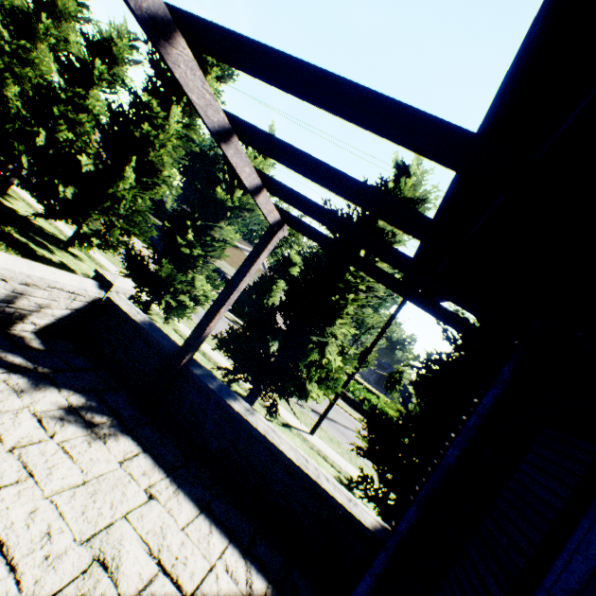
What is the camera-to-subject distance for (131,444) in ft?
10.5

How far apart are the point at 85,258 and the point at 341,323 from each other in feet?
41.2

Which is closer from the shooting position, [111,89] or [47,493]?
[47,493]

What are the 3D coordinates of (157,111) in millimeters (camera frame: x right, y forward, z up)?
(-5583, 12083, 7452)

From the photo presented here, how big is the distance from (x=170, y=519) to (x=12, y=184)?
64.9 ft

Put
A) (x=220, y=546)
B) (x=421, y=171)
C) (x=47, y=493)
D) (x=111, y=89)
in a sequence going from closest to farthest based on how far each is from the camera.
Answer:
(x=47, y=493) → (x=220, y=546) → (x=421, y=171) → (x=111, y=89)

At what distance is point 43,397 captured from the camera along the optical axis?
3.00m

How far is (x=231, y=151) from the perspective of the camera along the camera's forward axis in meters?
2.54

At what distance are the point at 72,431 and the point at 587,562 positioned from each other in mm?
3746

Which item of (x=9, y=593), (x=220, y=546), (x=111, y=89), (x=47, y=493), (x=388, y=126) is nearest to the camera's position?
(x=388, y=126)

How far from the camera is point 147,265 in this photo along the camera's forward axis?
11526 mm

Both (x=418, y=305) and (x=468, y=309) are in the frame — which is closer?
(x=468, y=309)

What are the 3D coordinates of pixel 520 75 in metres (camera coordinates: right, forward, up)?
(0.77, 1.05, 0.77)

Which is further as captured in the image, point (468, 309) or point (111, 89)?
point (111, 89)

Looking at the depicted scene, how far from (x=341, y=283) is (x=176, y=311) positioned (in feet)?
20.8

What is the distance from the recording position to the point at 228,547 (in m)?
2.83

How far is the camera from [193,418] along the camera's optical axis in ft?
12.5

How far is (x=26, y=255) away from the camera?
9342mm

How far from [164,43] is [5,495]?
3.02 metres

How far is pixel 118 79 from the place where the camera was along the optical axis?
625 inches

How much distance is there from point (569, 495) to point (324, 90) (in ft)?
7.94

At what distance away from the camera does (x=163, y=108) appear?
13.5 metres

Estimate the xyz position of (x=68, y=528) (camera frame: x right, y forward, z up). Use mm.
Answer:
(-1597, 2104, -1606)
